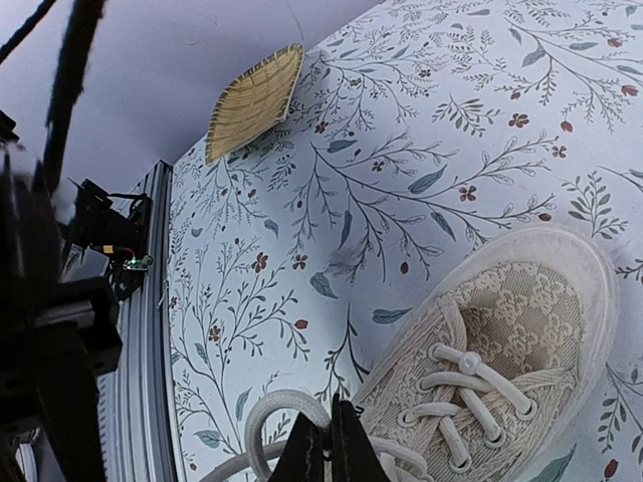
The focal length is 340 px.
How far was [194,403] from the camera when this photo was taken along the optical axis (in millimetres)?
260

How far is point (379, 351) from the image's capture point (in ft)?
0.661

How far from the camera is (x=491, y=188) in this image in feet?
0.701

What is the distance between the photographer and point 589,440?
0.364ft

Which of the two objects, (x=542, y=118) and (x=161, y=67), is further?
(x=161, y=67)

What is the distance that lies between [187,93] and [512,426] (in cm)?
65.6

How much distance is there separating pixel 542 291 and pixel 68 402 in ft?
0.584

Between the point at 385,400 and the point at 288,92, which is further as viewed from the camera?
the point at 288,92

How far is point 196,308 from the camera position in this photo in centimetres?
32.2

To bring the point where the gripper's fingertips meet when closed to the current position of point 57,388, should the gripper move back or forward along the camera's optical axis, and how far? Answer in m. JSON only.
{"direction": "back", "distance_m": 0.021}

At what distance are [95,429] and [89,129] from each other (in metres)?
0.655

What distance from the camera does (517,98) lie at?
0.235 m

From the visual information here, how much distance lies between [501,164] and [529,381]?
0.527 ft

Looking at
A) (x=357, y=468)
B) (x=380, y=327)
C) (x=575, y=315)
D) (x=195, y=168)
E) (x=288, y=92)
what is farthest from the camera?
(x=195, y=168)

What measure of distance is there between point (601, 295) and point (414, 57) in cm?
32.7

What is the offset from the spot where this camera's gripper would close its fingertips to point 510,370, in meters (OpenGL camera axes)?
(0.081, -0.005, -0.033)

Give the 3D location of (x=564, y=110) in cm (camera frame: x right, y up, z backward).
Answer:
(18.4, 9.8, -20.5)

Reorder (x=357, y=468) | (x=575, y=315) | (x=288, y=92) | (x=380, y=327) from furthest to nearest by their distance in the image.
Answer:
(x=288, y=92) → (x=380, y=327) → (x=575, y=315) → (x=357, y=468)

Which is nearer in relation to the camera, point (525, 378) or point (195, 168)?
point (525, 378)

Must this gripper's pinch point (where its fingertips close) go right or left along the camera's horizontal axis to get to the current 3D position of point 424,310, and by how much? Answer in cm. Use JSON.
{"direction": "right", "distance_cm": 4.6}

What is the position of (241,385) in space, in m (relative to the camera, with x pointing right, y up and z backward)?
(-0.063, -0.113, -0.244)

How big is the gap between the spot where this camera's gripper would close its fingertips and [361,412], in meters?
0.047

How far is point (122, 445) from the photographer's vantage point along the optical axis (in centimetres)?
28.1

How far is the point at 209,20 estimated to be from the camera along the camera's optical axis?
0.484 metres

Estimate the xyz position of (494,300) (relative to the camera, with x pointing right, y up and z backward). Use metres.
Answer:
(0.077, -0.028, -0.139)

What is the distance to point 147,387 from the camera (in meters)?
0.305

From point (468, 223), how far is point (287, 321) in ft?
0.485
